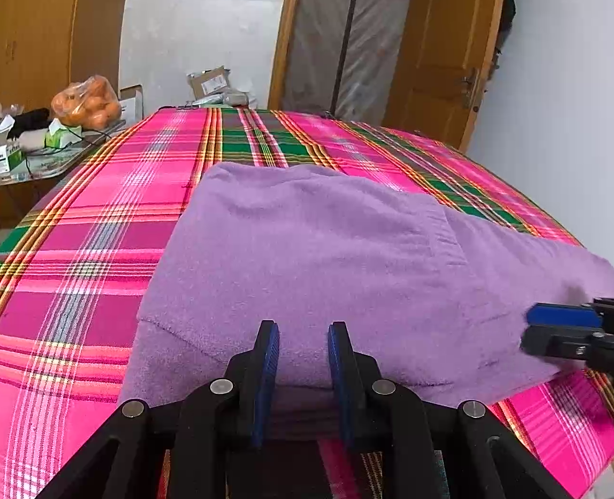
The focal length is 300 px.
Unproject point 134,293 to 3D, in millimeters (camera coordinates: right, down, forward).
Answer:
(-96, 24, 142)

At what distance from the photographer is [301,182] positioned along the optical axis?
20.8 centimetres

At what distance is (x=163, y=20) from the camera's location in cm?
115.9

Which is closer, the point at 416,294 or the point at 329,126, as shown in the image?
the point at 416,294

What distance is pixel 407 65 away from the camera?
1.559 m

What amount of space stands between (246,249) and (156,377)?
0.271 ft

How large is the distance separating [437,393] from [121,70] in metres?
2.014

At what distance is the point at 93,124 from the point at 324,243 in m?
1.112

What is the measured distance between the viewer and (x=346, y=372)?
85 mm

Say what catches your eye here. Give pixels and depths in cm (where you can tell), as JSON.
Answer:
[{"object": "cluttered desk", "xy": [22, 170]}, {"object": "lilac fleece garment", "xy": [309, 271], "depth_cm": 15.4}, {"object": "wooden door", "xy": [447, 36], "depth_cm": 106.2}]

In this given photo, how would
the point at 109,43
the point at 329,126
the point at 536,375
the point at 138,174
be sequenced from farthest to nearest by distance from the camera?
1. the point at 109,43
2. the point at 329,126
3. the point at 138,174
4. the point at 536,375

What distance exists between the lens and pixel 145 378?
9.3 centimetres

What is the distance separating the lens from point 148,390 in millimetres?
91

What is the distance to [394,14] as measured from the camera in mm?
1519

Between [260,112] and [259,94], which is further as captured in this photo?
[259,94]

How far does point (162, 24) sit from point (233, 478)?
1.936 m

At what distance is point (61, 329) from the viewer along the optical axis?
0.110 meters

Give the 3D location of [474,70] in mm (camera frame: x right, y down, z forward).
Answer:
(695, -749, 917)
